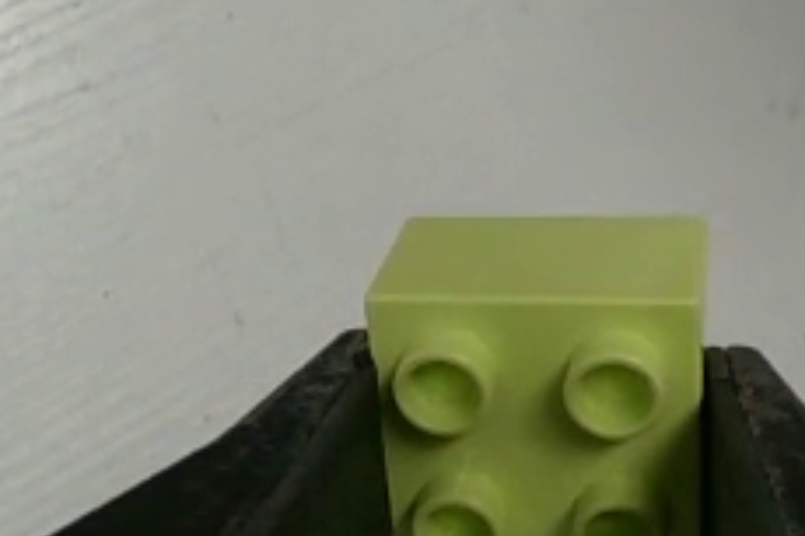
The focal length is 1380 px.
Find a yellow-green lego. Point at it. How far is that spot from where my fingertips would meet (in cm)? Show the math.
Where the fingertips would meet: pixel (550, 371), depth ≈ 14.9 cm
Yellow-green lego: pixel (544, 397), depth ≈ 13.2 cm
Ahead = object depth - fingertip depth = 13.2 - 14.9 = -1.7 cm
Right of the fingertips ≈ 0.0 cm
Down from the fingertips ≈ 0.1 cm
Straight-line distance = √(ahead² + right² + down²) = √((-1.7)² + 0.0² + 0.1²) = 1.7 cm
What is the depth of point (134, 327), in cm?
30.8
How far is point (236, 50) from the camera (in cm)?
32.7
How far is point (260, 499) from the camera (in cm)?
9.7
